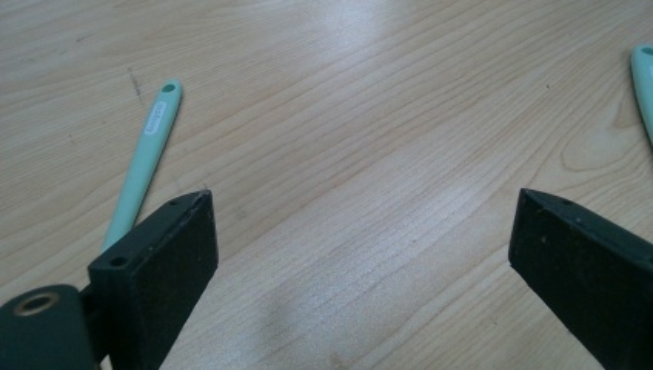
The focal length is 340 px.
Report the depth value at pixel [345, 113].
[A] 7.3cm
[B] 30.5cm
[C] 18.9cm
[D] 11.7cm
C
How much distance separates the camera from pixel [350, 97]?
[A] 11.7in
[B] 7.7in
B
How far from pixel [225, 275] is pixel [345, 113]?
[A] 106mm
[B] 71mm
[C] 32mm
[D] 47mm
A
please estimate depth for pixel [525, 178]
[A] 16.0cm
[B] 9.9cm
A
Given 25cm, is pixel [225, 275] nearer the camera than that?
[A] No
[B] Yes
B
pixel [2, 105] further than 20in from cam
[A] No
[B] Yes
A
